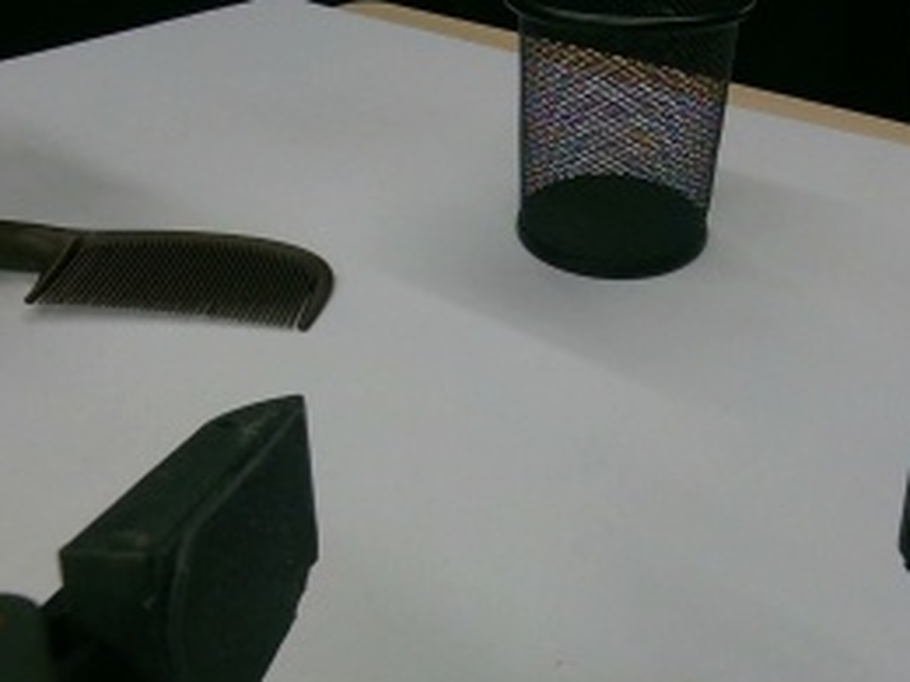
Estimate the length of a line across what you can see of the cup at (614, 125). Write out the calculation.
Physical size ~ 7.6 cm
Endpoints: (519, 125), (722, 125)
Apparent size = 722 - 519 = 203 px
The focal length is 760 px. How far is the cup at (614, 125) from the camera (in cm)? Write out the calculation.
Distance from the camera = focal length * physical size / apparent size = 760 * 7.6 / 203 = 28.5 cm
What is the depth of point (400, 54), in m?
0.51
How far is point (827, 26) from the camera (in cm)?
147.5
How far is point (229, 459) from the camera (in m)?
0.08
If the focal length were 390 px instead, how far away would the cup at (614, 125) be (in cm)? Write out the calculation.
Distance from the camera = focal length * physical size / apparent size = 390 * 7.6 / 203 = 14.6 cm
